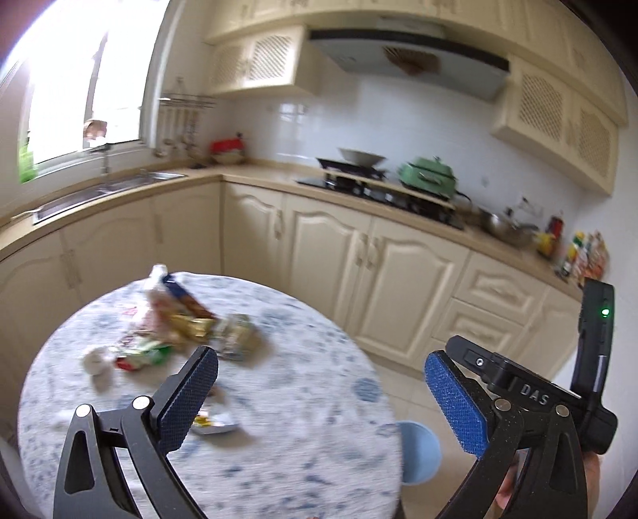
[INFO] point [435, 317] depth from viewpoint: 102.1 centimetres
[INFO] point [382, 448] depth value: 22.9 centimetres
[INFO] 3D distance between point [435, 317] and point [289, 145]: 142.2 centimetres
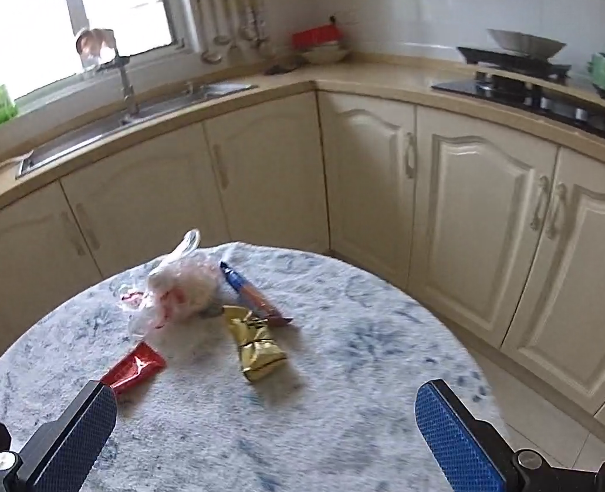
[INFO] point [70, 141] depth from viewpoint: 97.0 centimetres
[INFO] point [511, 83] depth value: 85.9 centimetres
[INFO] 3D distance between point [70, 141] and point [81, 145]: 20.7 centimetres
